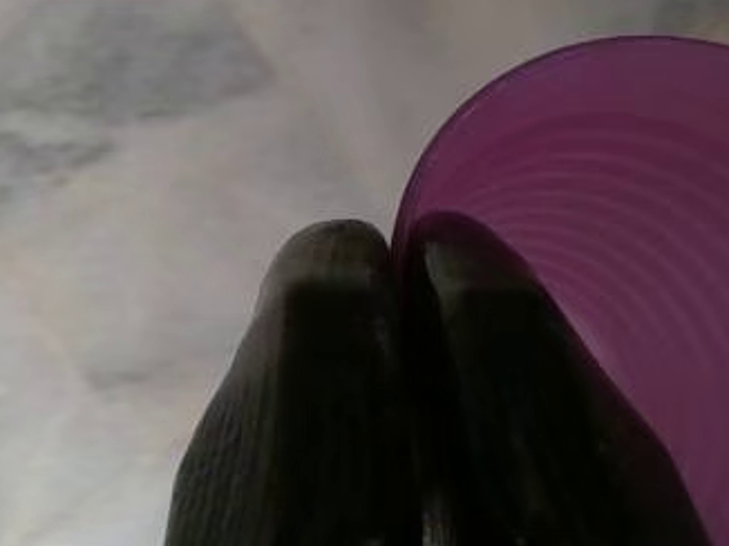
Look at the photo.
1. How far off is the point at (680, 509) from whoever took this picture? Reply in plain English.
Along the camera's viewing axis, the point at (680, 509) is 2.5 in out.
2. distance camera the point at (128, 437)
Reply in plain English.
The estimated depth of the point at (128, 437) from the camera is 26.2 in.
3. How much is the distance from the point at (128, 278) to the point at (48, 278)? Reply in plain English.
The Euclidean distance from the point at (128, 278) to the point at (48, 278) measures 2.3 in.
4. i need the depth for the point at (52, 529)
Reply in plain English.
The scene depth at the point at (52, 529) is 25.8 in.
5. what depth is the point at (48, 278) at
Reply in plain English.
The range from the camera to the point at (48, 278) is 26.5 in.
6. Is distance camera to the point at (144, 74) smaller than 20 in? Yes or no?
No.
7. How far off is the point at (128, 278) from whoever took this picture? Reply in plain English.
The scene depth at the point at (128, 278) is 26.7 in.
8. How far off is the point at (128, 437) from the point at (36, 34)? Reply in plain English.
Straight-line distance, the point at (36, 34) to the point at (128, 437): 12.5 in.
